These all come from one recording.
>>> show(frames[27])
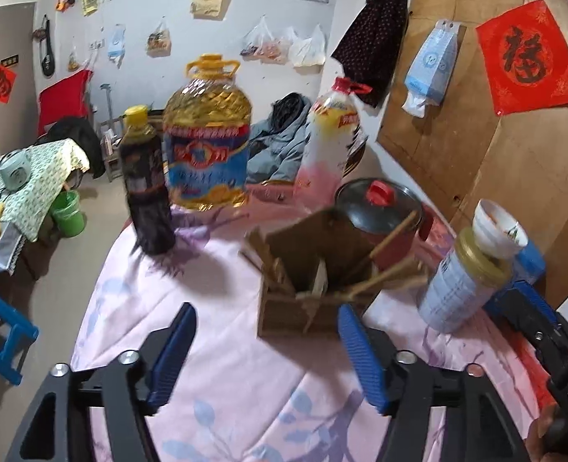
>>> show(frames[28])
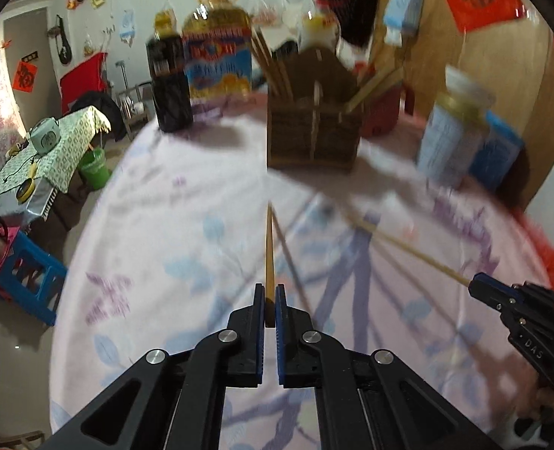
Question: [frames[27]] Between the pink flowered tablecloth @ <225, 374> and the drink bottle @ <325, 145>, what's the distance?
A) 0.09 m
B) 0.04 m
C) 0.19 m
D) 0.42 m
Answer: D

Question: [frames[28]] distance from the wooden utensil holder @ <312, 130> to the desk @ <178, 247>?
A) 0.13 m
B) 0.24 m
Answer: B

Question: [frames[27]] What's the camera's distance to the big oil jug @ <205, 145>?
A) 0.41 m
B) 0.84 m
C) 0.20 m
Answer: A

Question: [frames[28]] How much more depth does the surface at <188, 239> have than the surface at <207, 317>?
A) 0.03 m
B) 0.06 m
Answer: B

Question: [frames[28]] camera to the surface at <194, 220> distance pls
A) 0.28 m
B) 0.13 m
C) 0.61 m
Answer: A

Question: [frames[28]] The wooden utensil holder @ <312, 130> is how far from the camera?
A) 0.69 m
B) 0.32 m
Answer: B

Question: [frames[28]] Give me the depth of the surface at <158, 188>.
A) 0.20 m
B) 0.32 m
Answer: B

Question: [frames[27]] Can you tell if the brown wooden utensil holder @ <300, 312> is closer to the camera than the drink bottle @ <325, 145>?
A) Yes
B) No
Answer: A

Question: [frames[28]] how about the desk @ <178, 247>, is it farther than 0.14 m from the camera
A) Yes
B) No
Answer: A

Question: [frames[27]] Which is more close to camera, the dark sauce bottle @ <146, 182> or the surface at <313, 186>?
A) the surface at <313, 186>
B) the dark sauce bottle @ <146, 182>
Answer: B

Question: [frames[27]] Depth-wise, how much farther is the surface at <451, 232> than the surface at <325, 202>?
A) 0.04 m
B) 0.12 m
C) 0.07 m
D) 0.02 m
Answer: B

